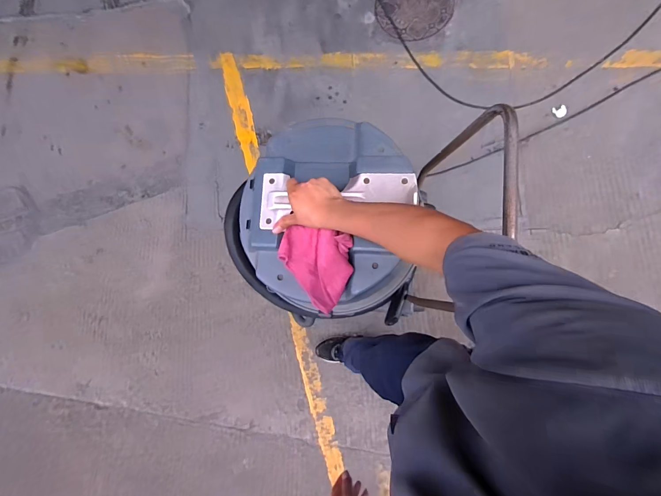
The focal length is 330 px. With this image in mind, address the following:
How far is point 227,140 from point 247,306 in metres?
0.767

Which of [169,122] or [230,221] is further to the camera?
[169,122]

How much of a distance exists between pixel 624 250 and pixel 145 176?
1971mm

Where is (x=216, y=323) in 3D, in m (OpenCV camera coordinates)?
(-0.488, 0.325, 1.435)

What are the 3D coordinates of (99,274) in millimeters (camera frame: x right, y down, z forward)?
(-1021, 118, 1476)

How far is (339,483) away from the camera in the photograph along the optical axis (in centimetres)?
66.9

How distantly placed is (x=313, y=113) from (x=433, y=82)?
1.726 feet

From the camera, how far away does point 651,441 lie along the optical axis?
0.154 m

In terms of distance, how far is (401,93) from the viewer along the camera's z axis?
4.728ft

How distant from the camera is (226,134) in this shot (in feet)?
5.072

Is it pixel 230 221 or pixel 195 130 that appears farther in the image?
pixel 195 130

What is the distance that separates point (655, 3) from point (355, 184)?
158.6 centimetres

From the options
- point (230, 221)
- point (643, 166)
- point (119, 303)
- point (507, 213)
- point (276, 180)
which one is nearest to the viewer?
point (507, 213)

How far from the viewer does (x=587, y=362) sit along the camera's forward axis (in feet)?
0.616

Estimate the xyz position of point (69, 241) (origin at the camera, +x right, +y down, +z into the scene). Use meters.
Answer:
(-1.117, -0.029, 1.431)

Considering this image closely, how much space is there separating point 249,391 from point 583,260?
1397mm

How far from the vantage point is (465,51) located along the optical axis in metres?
1.387

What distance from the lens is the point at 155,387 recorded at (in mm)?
1423

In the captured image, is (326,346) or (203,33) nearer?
(326,346)

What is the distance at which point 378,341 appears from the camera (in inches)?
34.87

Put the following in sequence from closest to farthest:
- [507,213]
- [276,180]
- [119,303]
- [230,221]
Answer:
[507,213] → [276,180] → [230,221] → [119,303]

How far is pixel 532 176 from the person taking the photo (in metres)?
1.300

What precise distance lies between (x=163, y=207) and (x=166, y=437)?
3.203ft
